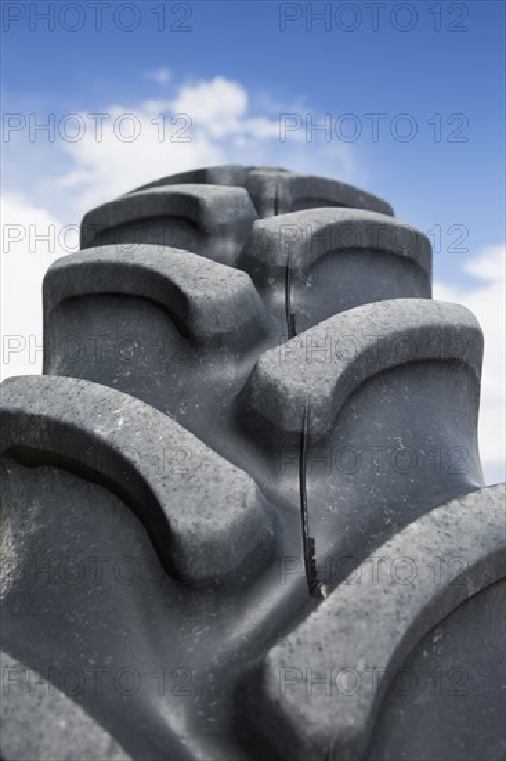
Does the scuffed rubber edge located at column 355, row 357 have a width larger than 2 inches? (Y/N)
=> Y
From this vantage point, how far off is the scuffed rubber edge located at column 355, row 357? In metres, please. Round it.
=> Roughly 1.33 metres from the viewpoint.
